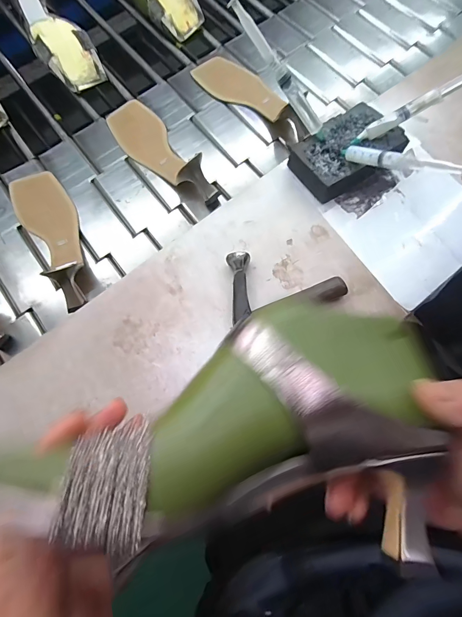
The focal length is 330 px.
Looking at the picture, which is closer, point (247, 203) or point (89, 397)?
point (89, 397)

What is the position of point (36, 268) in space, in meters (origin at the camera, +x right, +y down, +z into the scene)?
(-0.278, -0.057, 0.466)

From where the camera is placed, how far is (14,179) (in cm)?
51.6

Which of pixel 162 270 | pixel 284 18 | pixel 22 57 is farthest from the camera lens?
pixel 22 57

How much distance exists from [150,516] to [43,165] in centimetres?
56.1

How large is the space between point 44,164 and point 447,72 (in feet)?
2.061

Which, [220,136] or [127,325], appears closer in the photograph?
[127,325]

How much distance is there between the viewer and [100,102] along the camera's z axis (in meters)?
0.859

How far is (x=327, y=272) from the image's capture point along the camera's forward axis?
1.287 feet

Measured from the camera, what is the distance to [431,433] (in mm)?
176

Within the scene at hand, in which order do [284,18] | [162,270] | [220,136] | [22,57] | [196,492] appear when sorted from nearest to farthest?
[196,492] < [162,270] < [220,136] < [284,18] < [22,57]

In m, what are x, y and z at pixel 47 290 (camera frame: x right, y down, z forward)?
(-0.255, -0.024, 0.454)

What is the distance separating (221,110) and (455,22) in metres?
0.477

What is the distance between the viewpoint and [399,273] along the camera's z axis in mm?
389

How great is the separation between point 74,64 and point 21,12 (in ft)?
0.444

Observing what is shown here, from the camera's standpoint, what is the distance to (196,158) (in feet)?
1.466

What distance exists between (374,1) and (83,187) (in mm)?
649

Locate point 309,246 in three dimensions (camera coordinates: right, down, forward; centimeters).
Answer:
(9.6, -7.6, 40.3)

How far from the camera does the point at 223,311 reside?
0.381 meters

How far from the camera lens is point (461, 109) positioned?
448mm

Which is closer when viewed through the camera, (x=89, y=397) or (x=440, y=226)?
(x=89, y=397)

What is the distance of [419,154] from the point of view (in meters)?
0.444

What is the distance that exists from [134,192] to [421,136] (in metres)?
0.414
